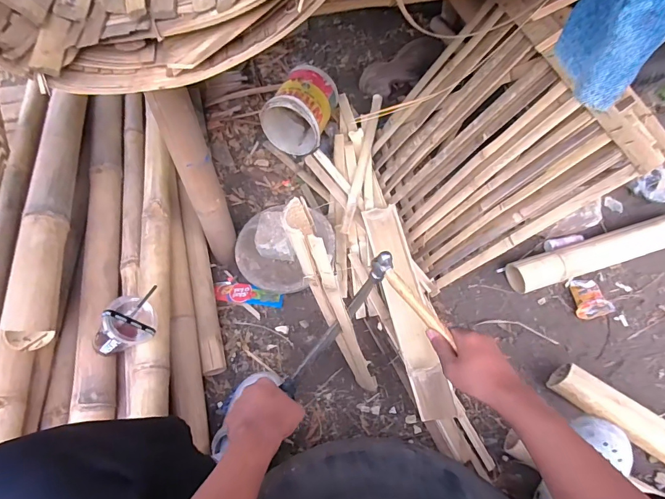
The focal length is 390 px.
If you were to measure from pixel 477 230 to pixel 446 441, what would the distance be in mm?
453

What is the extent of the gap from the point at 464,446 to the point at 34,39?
91.5cm

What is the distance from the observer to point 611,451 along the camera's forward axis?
0.64 meters

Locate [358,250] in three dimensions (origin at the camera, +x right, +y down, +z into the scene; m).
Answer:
(0.066, 0.003, 0.995)

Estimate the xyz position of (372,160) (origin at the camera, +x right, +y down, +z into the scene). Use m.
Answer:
(0.113, -0.248, 1.115)

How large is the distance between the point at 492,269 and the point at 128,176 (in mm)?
945

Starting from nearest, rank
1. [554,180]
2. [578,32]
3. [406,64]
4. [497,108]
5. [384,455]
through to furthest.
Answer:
[578,32]
[384,455]
[554,180]
[497,108]
[406,64]

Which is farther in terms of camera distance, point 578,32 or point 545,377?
point 545,377

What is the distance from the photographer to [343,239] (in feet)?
3.31

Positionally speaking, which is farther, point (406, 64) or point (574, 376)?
point (406, 64)

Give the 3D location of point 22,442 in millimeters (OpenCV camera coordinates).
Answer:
(-294, 183, 352)

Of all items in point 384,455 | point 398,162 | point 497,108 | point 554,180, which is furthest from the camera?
point 398,162

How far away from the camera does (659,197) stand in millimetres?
1030

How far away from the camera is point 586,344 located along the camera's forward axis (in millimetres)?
878

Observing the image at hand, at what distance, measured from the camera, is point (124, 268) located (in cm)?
84.5

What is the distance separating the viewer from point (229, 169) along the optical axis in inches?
46.36

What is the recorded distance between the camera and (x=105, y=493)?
1.184ft

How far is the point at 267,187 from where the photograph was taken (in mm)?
1141

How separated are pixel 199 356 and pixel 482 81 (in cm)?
85.7

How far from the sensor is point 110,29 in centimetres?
40.5

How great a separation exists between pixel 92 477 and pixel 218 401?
1.610 ft

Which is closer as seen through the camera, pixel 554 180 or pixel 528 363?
pixel 554 180

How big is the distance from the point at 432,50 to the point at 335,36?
1.532 ft
